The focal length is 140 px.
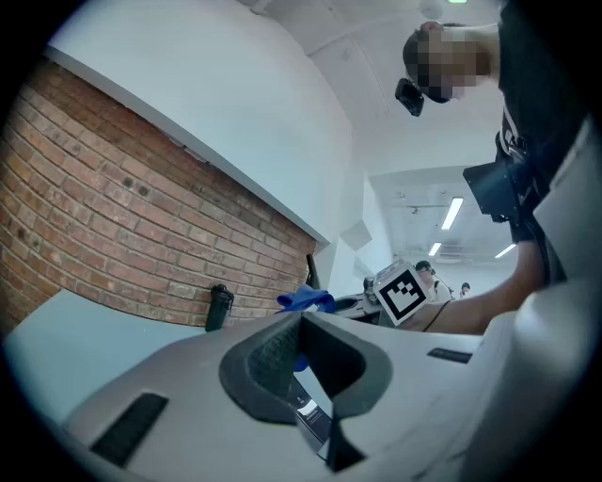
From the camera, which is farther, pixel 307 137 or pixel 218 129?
pixel 307 137

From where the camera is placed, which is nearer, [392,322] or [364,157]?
[392,322]

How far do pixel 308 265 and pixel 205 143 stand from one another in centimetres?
78.9

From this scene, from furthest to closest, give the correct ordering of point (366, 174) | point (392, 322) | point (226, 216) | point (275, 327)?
point (366, 174)
point (226, 216)
point (392, 322)
point (275, 327)

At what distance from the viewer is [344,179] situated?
125.2 centimetres

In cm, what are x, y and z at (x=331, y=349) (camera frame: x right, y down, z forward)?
(1.8, 6.5, 7.0)

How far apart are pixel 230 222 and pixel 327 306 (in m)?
0.569

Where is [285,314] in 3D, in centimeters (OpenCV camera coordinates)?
(-1.2, 5.7, 9.9)

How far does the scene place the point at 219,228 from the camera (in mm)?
570

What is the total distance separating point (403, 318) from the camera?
14.7 centimetres

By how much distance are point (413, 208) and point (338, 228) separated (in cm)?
302.9

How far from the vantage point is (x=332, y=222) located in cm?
107.3

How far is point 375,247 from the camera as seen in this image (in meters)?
2.501

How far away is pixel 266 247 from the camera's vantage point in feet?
2.535

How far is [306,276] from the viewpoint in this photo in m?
1.057

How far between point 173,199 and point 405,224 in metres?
4.666

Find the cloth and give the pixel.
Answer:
(306,301)

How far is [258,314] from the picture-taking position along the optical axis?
72.8 cm
